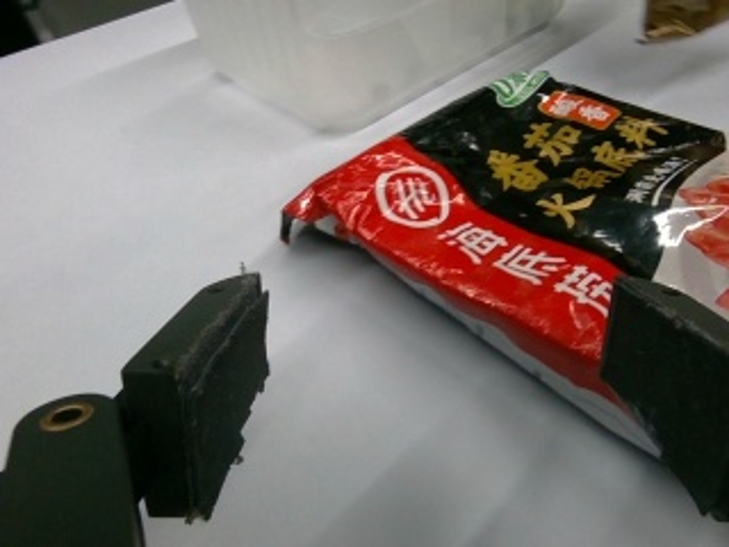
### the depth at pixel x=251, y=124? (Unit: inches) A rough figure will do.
It's roughly 11 in from the lens.

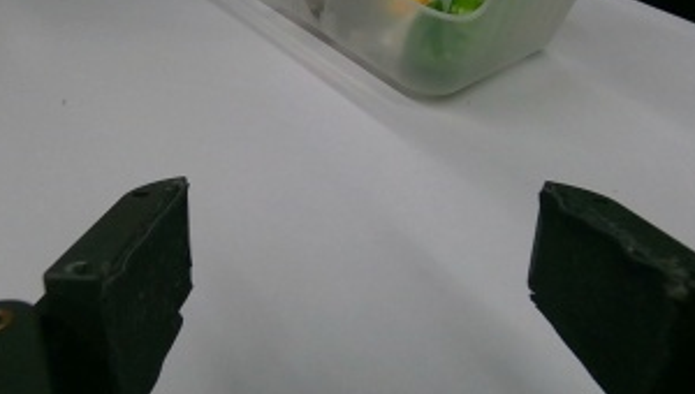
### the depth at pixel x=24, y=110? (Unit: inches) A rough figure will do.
It's roughly 9 in from the lens.

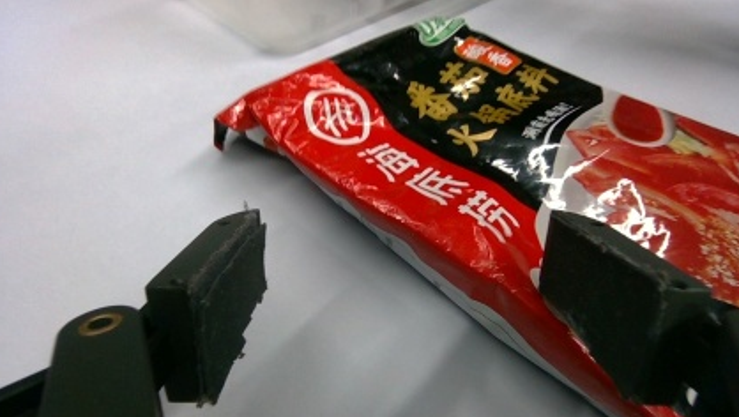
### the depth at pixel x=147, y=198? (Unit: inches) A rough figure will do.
It's roughly 6 in from the lens.

